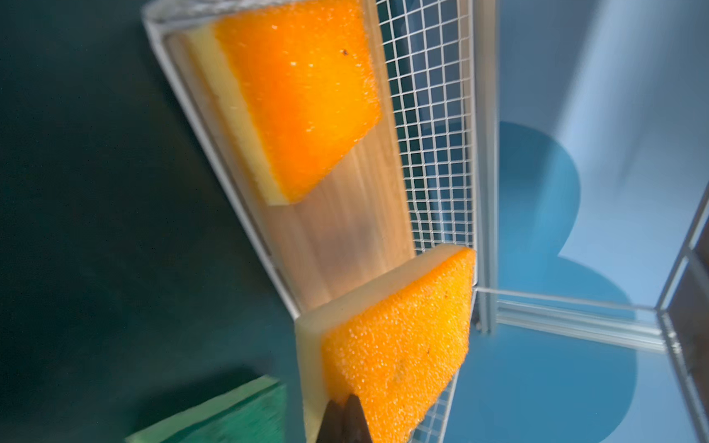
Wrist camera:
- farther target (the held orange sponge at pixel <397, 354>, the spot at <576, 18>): spot at <576, 18>
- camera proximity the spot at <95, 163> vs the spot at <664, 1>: spot at <95, 163>
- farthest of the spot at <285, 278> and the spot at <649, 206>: spot at <649, 206>
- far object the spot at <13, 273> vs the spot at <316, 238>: spot at <316, 238>
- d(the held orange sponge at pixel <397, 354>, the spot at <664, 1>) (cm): 33.9
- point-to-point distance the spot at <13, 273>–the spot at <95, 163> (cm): 3.8
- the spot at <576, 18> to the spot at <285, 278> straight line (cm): 32.5
